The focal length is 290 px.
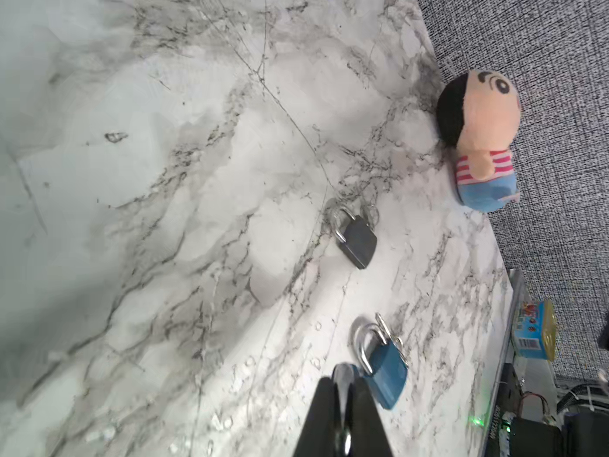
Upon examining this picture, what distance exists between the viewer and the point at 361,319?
9.26 inches

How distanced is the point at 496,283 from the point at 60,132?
0.53 m

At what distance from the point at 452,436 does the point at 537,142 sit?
0.43 meters

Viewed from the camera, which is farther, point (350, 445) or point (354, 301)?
point (354, 301)

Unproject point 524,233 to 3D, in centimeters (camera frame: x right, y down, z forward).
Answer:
(41.8, 0.9, 51.0)

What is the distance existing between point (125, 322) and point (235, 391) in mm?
65

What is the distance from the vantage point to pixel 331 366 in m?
0.21

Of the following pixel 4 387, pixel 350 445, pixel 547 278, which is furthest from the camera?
pixel 547 278

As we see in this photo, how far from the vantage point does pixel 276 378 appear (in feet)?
0.59

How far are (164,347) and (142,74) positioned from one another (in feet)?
0.42

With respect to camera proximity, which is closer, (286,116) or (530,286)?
(286,116)

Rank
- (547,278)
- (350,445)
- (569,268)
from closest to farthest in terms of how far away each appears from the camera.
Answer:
(350,445) → (569,268) → (547,278)

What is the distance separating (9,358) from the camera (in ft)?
0.39

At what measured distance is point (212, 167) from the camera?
0.583ft

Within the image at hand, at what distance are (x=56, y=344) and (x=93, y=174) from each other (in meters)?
0.07

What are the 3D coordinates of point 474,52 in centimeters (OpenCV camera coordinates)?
(27.7, -26.7, 44.3)

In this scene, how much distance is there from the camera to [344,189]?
247 millimetres

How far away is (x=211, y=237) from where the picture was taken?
0.17m

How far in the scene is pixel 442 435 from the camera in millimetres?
284

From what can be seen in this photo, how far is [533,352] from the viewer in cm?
43.1

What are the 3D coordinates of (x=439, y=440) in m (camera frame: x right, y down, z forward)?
(0.135, 0.197, 0.279)

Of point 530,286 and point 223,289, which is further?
point 530,286

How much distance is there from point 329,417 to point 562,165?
56.3cm
